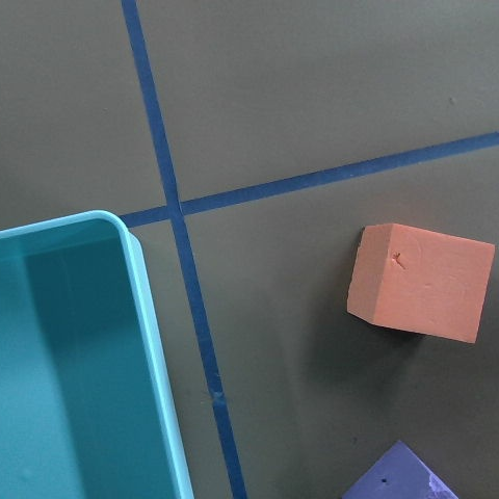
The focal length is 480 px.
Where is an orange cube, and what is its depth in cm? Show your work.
Location: (421, 281)
Opposite edges: (354, 267), (485, 295)
Span in the image = √((485 - 354)² + (295 - 267)²) = 134 px
Real span ≈ 8.2 cm
Depth = focal length · real span / span in the image = 480 · 8.2 / 134 = 29.4 cm
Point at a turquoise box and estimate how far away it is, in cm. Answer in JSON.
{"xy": [19, 364], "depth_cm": 33.7}
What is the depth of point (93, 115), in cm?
33.6
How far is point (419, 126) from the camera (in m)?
0.345
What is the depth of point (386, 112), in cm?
34.3
